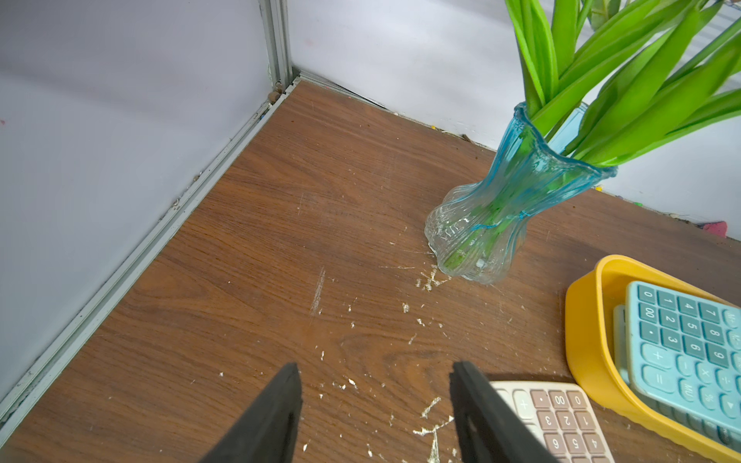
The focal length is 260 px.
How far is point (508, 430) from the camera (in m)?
0.06
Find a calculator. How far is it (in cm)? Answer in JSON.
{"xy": [554, 410], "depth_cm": 26.3}
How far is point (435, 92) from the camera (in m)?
0.45
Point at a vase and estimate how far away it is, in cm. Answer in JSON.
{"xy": [474, 227], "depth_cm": 27.7}
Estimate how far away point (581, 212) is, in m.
0.44
